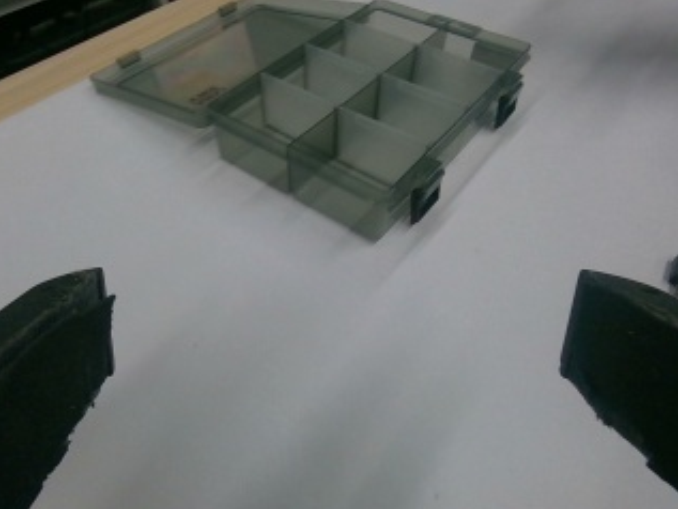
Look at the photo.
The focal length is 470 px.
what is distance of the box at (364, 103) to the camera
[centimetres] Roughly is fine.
31
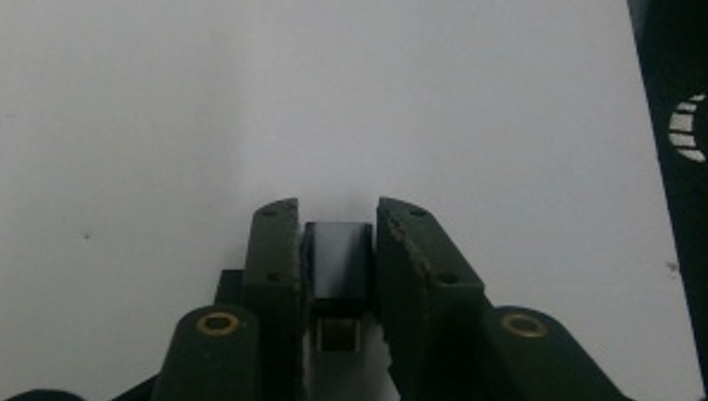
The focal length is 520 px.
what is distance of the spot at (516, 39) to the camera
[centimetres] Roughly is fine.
14
